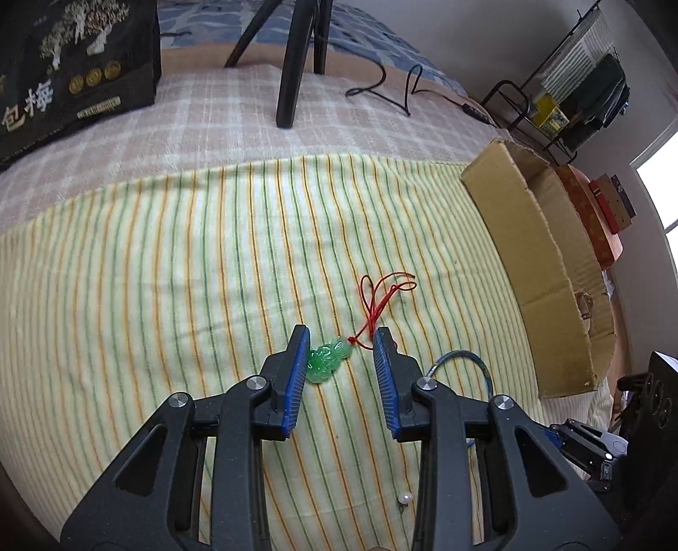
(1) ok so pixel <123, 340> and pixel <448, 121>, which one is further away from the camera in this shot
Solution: pixel <448, 121>
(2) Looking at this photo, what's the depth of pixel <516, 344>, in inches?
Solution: 7.1
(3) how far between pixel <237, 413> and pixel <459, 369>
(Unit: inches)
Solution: 5.7
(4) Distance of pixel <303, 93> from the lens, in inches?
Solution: 8.7
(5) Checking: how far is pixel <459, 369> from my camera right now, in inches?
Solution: 6.0
